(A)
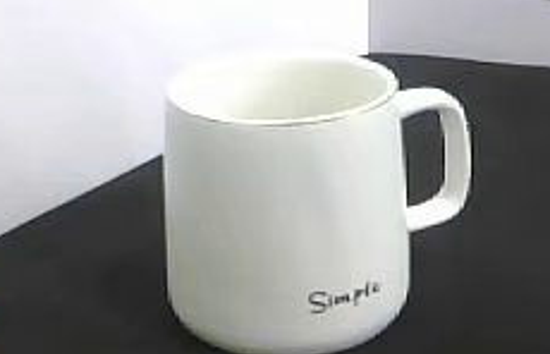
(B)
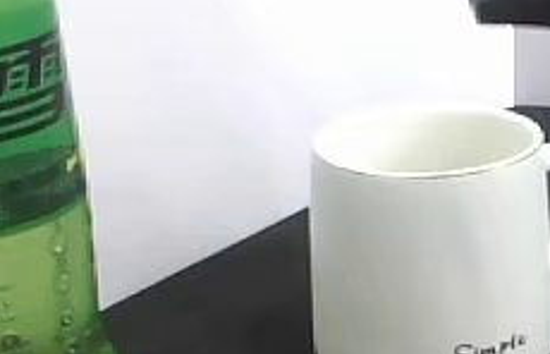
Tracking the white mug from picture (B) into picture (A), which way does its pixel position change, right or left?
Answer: left
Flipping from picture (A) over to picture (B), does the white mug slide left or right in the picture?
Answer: right
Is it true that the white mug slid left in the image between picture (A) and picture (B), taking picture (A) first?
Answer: no
